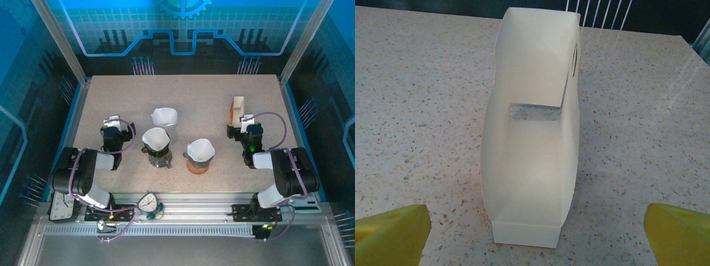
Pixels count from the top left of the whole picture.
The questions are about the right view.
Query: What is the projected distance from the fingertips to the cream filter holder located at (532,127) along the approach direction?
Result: About 14.0 cm.
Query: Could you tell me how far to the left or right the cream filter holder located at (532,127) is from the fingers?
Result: Looks like 0.3 cm left.
